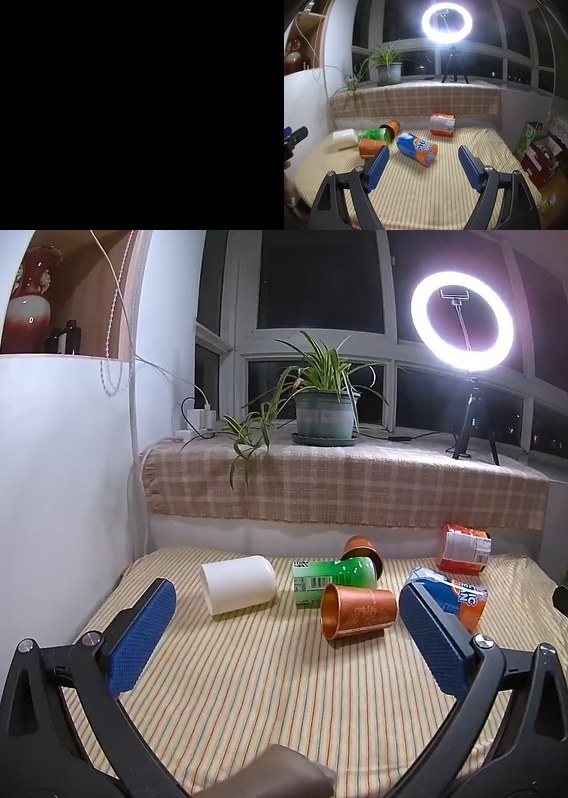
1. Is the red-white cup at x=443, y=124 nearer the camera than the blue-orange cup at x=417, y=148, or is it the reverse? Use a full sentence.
In the comparison between the red-white cup at x=443, y=124 and the blue-orange cup at x=417, y=148, the closer to the camera is the blue-orange cup.
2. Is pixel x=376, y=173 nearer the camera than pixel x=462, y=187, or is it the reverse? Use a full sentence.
In the comparison between pixel x=376, y=173 and pixel x=462, y=187, the closer to the camera is pixel x=376, y=173.
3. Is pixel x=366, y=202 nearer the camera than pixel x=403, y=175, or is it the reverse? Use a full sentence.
In the comparison between pixel x=366, y=202 and pixel x=403, y=175, the closer to the camera is pixel x=366, y=202.
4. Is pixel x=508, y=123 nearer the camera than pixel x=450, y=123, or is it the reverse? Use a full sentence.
In the comparison between pixel x=508, y=123 and pixel x=450, y=123, the closer to the camera is pixel x=450, y=123.
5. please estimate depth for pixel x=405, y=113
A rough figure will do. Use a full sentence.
In camera coordinates, pixel x=405, y=113 has a depth of 473 mm.
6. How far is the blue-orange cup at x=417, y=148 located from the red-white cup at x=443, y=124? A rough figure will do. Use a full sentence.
Between the blue-orange cup at x=417, y=148 and the red-white cup at x=443, y=124, the distance is 152 mm.
